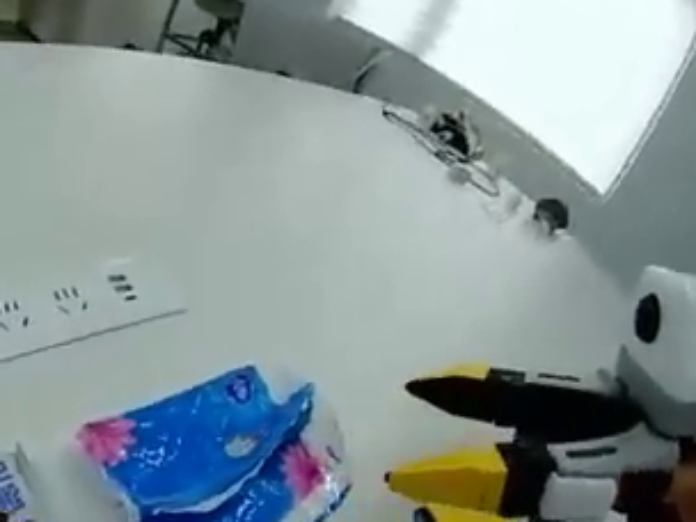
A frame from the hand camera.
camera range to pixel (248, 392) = 27.9 centimetres.
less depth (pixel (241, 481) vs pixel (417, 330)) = Pixel (241, 481).
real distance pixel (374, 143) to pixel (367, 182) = 29.0 centimetres.
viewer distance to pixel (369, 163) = 86.2 centimetres.
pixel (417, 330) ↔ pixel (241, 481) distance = 29.2 centimetres.
